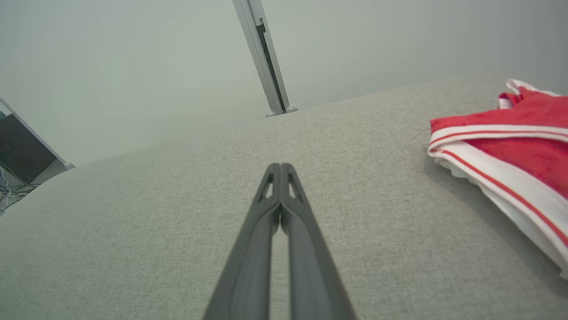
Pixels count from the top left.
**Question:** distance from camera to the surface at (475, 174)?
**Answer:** roughly 15.8 centimeters

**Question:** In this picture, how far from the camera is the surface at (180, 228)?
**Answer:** roughly 23.5 centimeters

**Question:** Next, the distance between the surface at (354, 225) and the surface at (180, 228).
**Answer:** roughly 18.0 centimeters

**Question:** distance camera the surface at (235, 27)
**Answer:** roughly 58.0 centimeters

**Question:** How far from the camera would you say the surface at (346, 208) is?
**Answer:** roughly 19.8 centimeters

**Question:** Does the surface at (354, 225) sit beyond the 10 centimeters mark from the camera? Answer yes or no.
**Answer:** yes

